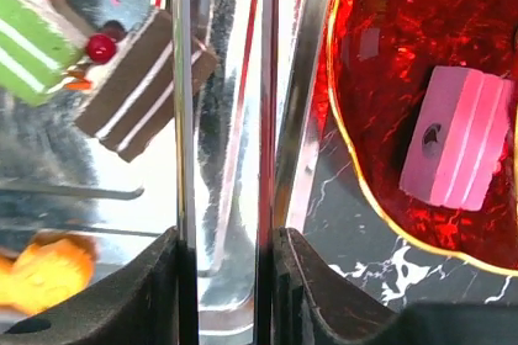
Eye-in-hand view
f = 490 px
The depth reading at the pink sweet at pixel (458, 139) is 9 inches.
